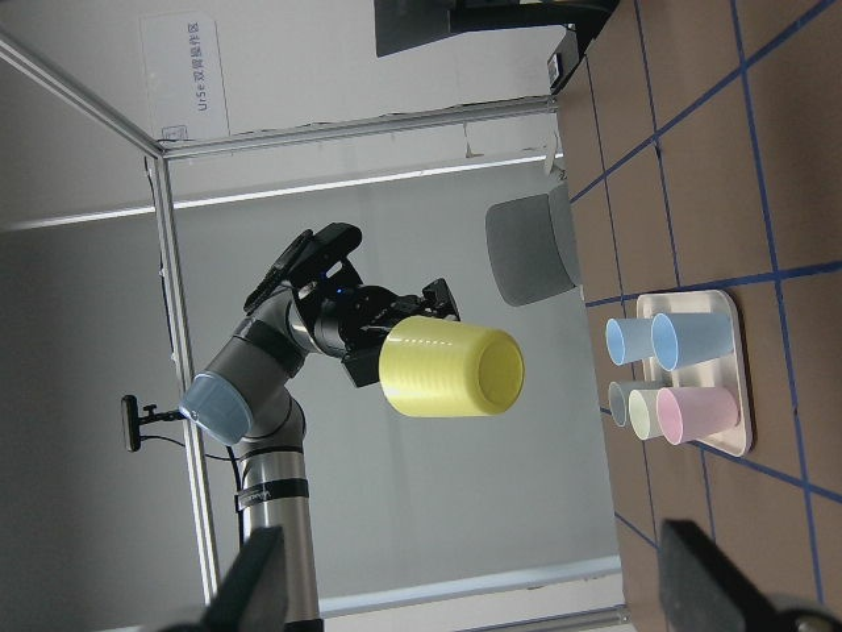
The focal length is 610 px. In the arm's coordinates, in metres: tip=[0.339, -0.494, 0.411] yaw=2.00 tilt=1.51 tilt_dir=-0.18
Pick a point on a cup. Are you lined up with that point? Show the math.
Cup: pixel (447, 369)
Where the gripper would land if lowered straight down: right of the picture
Offset right in the picture ~ -0.173 m
Offset up in the picture ~ -0.291 m
Picture right, in the arm's axes = (cos(yaw), sin(yaw)) = (cos(2.00), sin(2.00)) = (-0.416, 0.909)
Picture up, in the arm's axes = (-sin(yaw), cos(yaw)) = (-0.909, -0.416)
Move = offset right * picture right + offset up * picture up = -0.173 * (-0.416, 0.909) + (-0.291) * (-0.909, -0.416) = (0.336, -0.036) m
New position = tip + move = (0.339, -0.494) + (0.336, -0.036) = (0.675, -0.530) m
Distance to move = sqrt(0.336**2 + (-0.036)**2) = 0.338 m
Lined up (within 0.02 m)? 0.338 >= 0.02, so no
